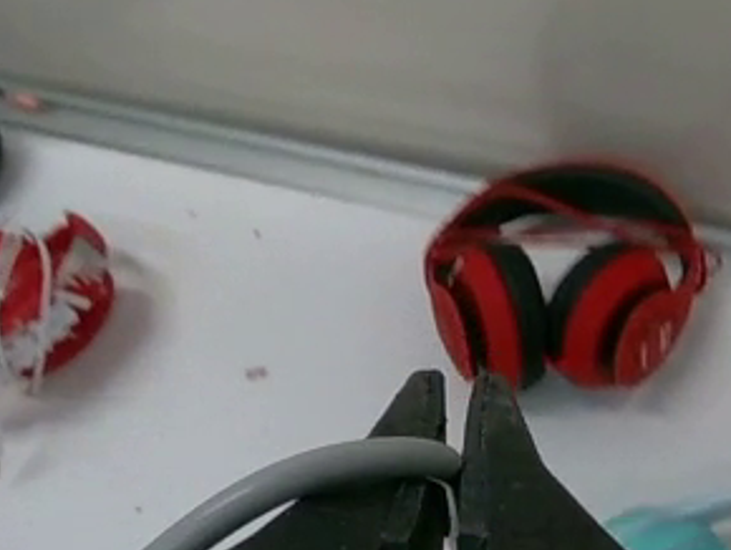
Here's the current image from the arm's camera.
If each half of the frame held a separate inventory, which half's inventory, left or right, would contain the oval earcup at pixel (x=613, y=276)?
right
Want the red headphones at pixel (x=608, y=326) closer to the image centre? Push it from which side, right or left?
right
